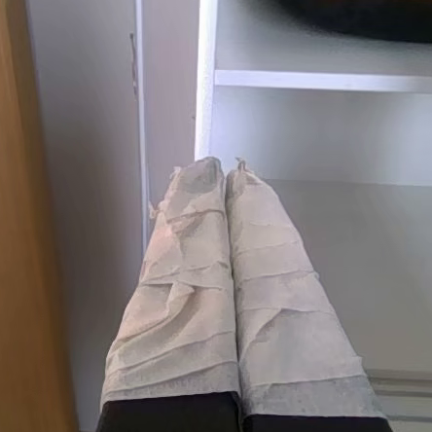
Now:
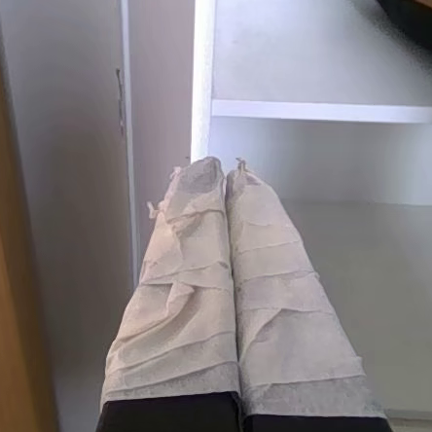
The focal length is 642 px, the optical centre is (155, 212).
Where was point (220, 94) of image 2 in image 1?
[222, 64]
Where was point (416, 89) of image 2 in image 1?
[396, 55]
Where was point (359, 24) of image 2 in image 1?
hidden
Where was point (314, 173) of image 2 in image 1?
[310, 153]
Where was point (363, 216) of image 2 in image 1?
[356, 194]
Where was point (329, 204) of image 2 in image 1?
[324, 183]
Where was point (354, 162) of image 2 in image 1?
[348, 143]
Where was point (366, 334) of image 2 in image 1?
[356, 300]
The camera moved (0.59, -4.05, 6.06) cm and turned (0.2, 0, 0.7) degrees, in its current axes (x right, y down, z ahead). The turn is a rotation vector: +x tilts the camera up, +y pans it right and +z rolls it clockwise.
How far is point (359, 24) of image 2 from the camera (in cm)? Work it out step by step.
In image 1: hidden, so can't triangulate
Estimated depth ≈ 67.1 cm
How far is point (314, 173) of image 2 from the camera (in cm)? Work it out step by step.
In image 1: (310, 153)
Lens distortion: small
Corrected for the turn = (310, 153) rotated by (-0.2, 0, -0.7) degrees = (309, 153)
Parallax in y = 153 - 173 = -20 px
Pixels from centre = 153 - 212 = -59 px
Depth = (focal length · move down - pixels from centre · move ahead) / parallax = (642 · (-4.05) - (-59) · 6.06) / (-20) = (-2600.1 - (-357.54)) / (-20) = -2242.56 / (-20) = 112.1 cm
